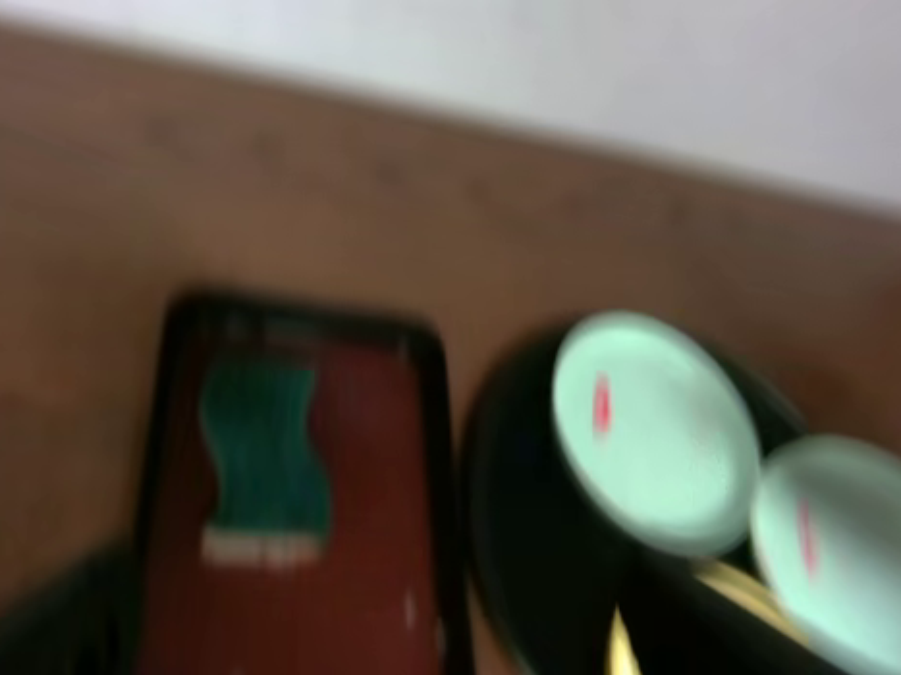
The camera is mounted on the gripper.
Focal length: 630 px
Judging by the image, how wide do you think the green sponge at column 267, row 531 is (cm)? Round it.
About 7 cm, judging by the image.
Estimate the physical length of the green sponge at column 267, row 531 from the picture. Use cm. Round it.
Roughly 14 cm.
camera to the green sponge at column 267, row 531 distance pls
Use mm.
It's roughly 373 mm from the lens.
